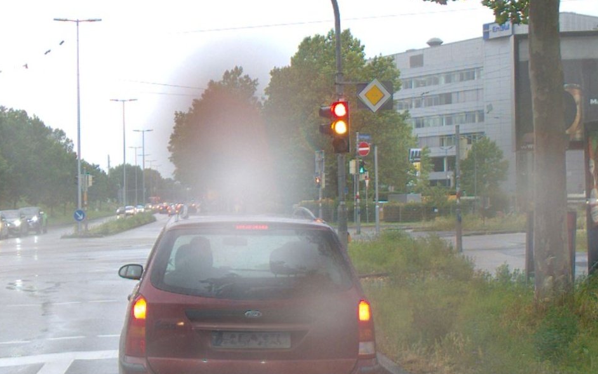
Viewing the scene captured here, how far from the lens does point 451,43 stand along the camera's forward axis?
7.33 meters

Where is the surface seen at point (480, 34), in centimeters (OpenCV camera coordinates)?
(125, -101, 731)

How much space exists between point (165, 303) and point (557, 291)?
573 centimetres

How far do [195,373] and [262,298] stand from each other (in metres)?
0.58

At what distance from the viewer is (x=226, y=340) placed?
602 centimetres

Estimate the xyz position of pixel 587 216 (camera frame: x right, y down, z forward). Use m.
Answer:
(1.97, 0.19, 7.21)

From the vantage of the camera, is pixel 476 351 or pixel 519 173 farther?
pixel 476 351

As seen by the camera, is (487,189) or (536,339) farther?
(536,339)

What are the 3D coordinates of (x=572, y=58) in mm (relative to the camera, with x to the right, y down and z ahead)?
(1861, -839, 7221)

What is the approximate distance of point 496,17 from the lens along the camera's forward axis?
23.6ft

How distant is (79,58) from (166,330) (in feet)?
150

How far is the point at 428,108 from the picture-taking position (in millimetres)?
7311

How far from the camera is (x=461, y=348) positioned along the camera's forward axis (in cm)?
948

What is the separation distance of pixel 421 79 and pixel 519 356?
8.71 ft

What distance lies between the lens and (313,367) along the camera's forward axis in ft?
19.8

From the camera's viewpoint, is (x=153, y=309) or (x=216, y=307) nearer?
(x=216, y=307)

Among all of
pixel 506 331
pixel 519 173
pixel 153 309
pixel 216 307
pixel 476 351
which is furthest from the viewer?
pixel 506 331

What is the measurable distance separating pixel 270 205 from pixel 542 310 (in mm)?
5293

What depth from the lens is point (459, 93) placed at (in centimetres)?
736

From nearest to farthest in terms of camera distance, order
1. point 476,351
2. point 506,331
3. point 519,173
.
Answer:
1. point 519,173
2. point 476,351
3. point 506,331

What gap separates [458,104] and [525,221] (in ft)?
2.96

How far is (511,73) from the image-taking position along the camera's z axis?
723cm

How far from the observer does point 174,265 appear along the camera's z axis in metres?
6.07
